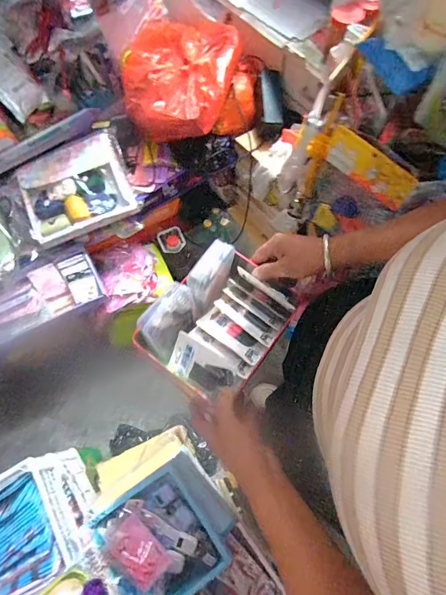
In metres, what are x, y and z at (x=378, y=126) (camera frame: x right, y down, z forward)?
(0.242, -0.267, 0.532)

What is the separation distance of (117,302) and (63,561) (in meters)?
0.645

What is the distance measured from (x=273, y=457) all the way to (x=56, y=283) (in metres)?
0.856

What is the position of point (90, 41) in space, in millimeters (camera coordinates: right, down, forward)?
(-356, -688, 918)

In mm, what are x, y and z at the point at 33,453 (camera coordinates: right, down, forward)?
(-638, 524, 1151)

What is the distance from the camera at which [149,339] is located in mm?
439

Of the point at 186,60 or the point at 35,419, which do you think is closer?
the point at 186,60

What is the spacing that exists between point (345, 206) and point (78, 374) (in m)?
1.042

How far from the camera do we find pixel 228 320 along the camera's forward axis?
48.1cm

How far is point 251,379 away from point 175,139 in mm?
789

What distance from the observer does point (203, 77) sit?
2.828 feet

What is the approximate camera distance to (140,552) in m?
0.591

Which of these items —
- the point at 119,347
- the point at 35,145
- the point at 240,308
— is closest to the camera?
the point at 240,308

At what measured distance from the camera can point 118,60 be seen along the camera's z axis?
917 millimetres

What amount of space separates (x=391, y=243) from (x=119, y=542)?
645 mm

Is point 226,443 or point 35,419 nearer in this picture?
point 226,443

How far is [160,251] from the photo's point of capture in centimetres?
121.3

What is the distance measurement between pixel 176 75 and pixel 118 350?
0.836 meters

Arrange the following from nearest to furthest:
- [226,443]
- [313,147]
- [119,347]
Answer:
[226,443]
[313,147]
[119,347]

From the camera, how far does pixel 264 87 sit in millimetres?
959

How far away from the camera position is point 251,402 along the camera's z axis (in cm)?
42.9

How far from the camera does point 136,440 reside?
45.14 inches

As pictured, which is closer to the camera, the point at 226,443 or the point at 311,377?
the point at 226,443
